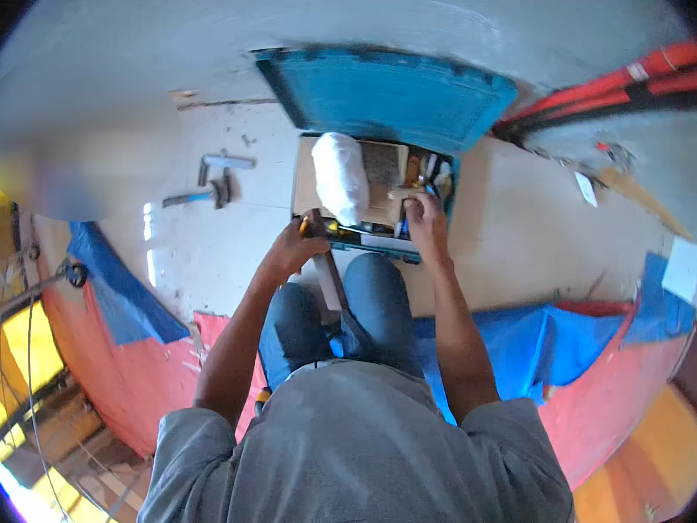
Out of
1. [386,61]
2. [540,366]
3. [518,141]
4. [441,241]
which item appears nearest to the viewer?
[386,61]

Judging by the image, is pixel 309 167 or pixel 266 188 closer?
pixel 309 167

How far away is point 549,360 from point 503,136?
82.7 centimetres

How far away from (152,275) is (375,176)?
94.0 centimetres

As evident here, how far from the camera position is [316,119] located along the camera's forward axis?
1.816 ft

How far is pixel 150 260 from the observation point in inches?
34.16

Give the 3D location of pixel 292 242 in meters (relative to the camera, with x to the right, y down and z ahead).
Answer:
(-0.093, -0.032, 0.443)

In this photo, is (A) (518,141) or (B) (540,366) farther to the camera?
(B) (540,366)

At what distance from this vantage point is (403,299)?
65.6 centimetres

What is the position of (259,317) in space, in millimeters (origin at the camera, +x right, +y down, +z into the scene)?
(-142, 88, 406)

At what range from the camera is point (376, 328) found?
1.950ft

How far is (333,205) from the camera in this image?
621 millimetres

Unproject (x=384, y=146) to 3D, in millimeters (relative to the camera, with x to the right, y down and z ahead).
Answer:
(87, -277, 603)

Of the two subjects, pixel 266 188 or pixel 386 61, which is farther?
pixel 266 188

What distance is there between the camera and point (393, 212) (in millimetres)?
649

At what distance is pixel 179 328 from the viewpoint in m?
0.954

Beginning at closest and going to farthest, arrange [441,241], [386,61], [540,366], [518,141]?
1. [386,61]
2. [441,241]
3. [518,141]
4. [540,366]

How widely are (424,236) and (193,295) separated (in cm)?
85.3

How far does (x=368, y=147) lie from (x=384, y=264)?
0.299 meters

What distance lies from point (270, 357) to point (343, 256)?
1.027 ft

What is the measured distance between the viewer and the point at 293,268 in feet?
1.389

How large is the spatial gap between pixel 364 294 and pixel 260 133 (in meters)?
0.557

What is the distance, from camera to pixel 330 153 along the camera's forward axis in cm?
54.5
